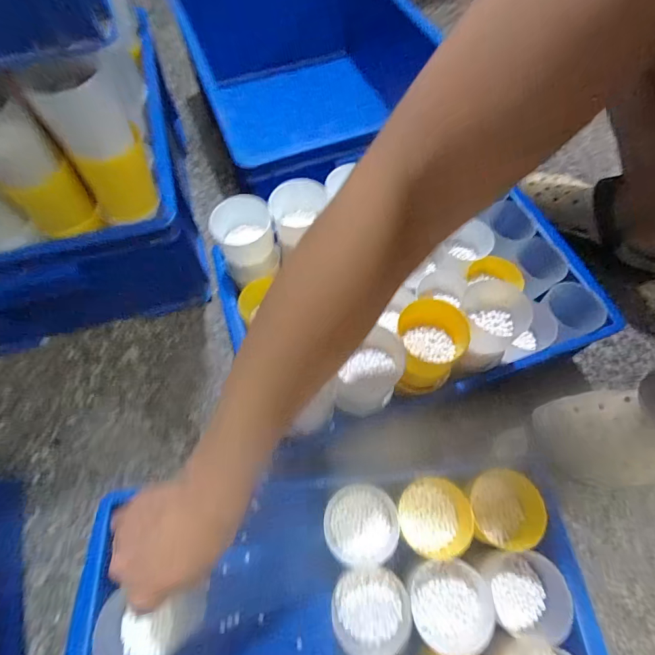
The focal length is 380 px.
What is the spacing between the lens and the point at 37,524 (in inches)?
16.61

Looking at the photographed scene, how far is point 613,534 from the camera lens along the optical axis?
41.1 centimetres

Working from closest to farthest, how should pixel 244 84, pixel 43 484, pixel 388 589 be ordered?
pixel 388 589, pixel 43 484, pixel 244 84

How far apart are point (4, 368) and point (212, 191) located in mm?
400

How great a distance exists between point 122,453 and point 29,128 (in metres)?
0.348

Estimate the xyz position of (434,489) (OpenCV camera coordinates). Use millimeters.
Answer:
(104, 157, 368)

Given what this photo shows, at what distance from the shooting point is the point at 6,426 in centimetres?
46.7

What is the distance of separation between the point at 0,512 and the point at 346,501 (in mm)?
379

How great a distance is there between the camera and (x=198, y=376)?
0.506 m

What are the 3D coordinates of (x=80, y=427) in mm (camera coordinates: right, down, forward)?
(-304, 122, 466)

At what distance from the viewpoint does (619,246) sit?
52.1 centimetres

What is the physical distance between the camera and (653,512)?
0.420 m

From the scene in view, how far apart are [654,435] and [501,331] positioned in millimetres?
210

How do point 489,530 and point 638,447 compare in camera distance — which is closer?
point 489,530

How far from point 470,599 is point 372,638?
0.292ft

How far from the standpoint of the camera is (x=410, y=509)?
36.5 cm

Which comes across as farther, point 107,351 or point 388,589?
point 107,351

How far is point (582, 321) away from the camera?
43.5 cm

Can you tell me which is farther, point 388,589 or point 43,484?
point 43,484

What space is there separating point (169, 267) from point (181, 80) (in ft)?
1.890

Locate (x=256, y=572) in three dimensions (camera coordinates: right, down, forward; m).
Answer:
(-0.075, 0.256, 0.396)

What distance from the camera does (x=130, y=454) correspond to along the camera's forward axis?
1.506ft

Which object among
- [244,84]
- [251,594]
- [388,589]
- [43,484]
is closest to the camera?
[388,589]
